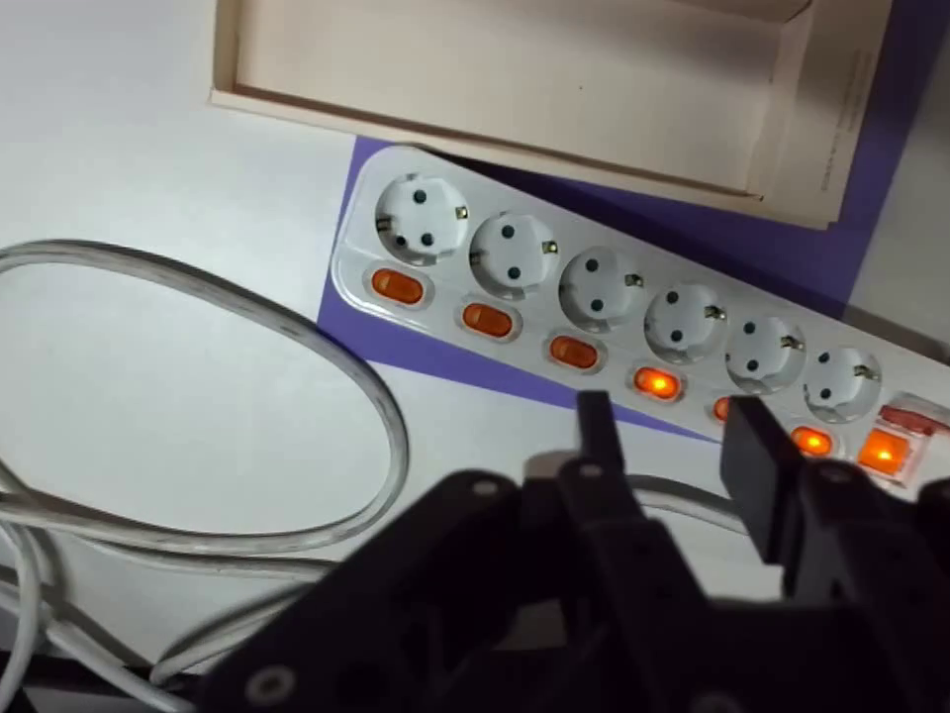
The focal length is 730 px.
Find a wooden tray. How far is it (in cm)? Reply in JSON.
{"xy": [819, 119], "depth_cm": 33.0}
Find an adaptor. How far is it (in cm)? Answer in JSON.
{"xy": [630, 332], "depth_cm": 33.1}
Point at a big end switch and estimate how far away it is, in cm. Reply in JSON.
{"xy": [884, 453], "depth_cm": 36.0}
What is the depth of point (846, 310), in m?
0.38
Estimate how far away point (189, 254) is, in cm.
33.9
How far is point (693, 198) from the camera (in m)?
0.33
